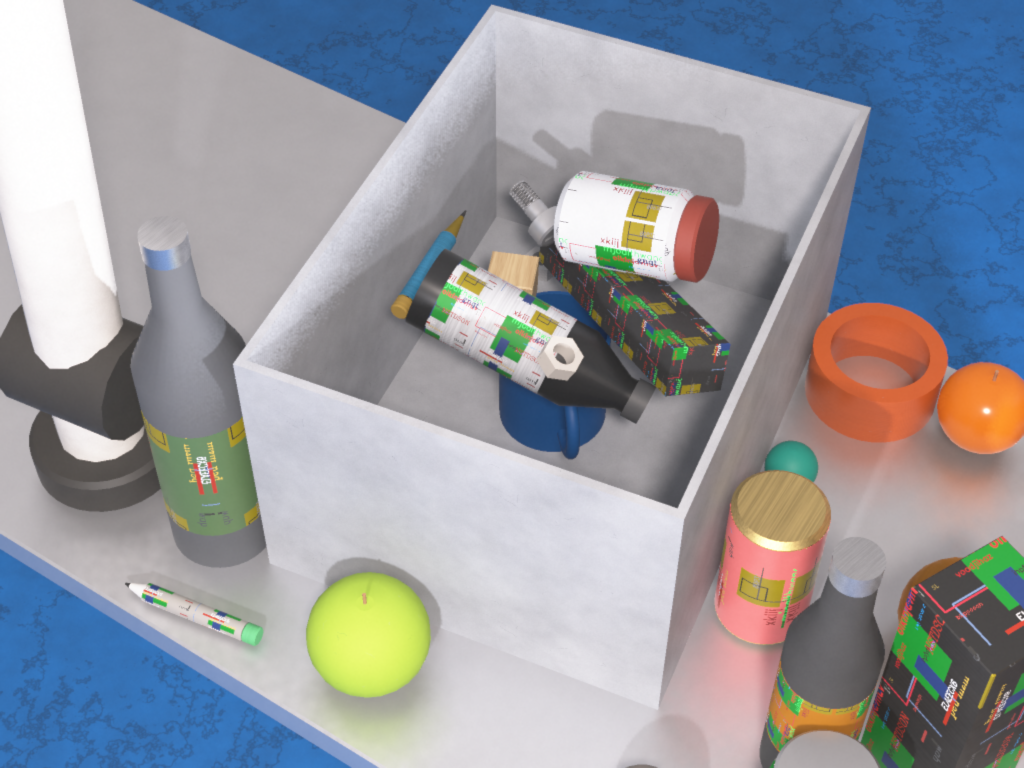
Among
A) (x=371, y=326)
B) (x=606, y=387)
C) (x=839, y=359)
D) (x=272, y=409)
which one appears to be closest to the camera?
(x=272, y=409)

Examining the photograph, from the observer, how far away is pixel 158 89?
157.7 centimetres

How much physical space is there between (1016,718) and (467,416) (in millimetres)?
478

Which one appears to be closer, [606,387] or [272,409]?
[272,409]

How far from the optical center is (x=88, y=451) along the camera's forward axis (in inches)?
48.86

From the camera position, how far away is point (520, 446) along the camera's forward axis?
1301mm

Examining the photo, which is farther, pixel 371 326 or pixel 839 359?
pixel 839 359

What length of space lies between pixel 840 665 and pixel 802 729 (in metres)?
0.074

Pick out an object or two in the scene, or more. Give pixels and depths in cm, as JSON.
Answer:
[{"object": "bottle", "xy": [194, 407], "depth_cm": 109.4}, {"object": "nut", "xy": [554, 365], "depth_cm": 114.4}]

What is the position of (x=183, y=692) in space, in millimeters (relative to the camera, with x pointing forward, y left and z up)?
(1950, 377, -354)

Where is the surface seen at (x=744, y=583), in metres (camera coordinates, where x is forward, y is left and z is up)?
(1.141, -0.156, -0.134)

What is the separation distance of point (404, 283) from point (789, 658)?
443 millimetres

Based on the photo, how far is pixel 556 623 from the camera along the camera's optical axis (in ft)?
3.709

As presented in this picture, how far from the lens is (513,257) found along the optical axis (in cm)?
125.5

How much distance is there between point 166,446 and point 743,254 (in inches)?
19.93

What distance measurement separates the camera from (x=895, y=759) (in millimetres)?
1103

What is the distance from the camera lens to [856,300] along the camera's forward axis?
235.4cm

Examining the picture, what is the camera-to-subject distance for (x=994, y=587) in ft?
3.267
